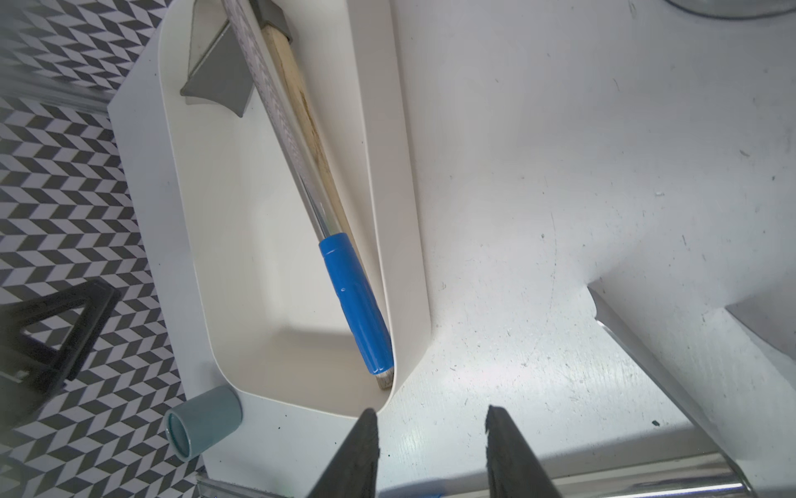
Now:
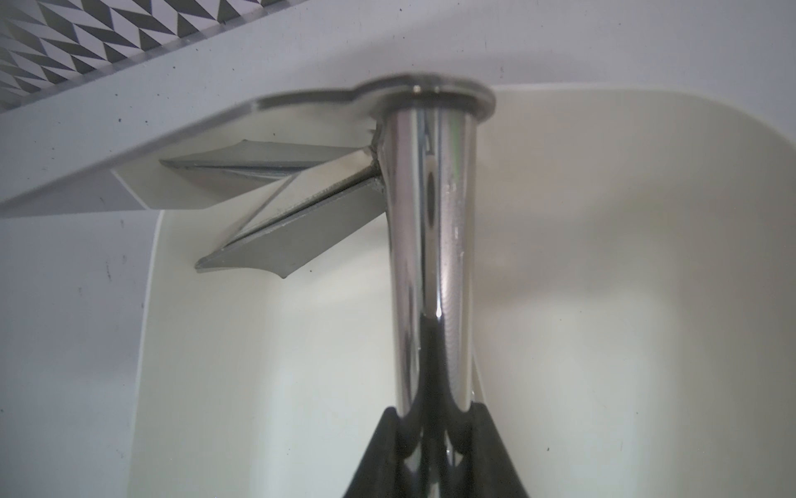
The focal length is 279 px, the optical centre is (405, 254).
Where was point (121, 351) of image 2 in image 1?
[181, 200]
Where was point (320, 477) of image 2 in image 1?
[266, 207]
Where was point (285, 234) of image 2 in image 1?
[195, 62]
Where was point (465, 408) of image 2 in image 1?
moved
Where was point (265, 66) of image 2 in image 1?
out of view
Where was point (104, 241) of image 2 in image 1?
[159, 148]
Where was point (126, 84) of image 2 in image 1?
[141, 52]
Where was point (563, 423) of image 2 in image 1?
[353, 116]
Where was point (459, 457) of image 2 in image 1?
moved
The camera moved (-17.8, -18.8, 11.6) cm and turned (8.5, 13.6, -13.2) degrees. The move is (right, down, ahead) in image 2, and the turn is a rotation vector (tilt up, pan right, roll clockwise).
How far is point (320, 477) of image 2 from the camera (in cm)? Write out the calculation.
In image 1: (266, 207)
Lens distortion: small, but non-square pixels can throw off triangulation
Estimated depth ≈ 18.2 cm
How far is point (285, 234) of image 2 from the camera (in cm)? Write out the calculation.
In image 1: (195, 62)
Lens distortion: small, but non-square pixels can throw off triangulation
Estimated depth ≈ 14.7 cm
